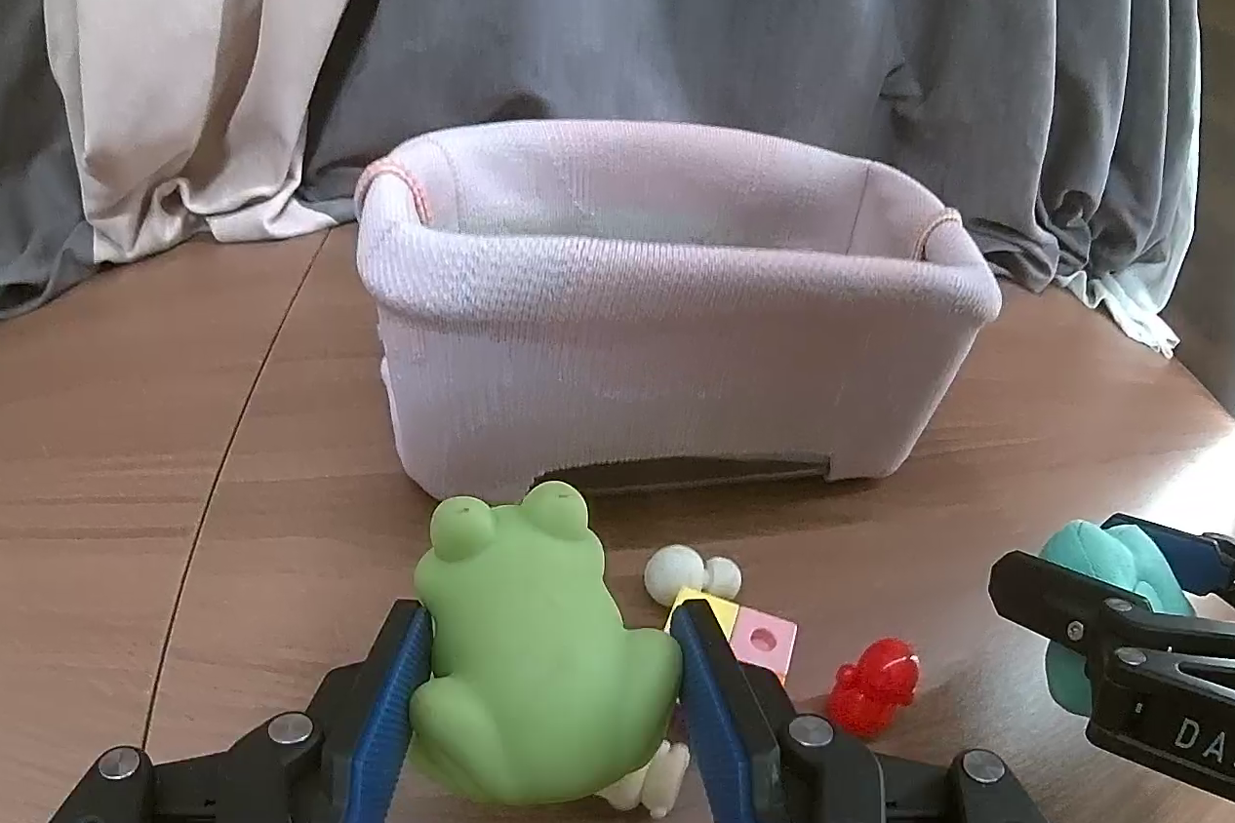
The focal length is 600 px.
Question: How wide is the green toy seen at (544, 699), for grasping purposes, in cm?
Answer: 4.5 cm.

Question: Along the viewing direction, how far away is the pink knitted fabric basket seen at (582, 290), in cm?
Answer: 14.6 cm.

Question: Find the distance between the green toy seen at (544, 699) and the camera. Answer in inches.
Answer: 3.7 in.

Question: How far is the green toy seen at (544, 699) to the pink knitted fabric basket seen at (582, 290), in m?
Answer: 0.097 m.

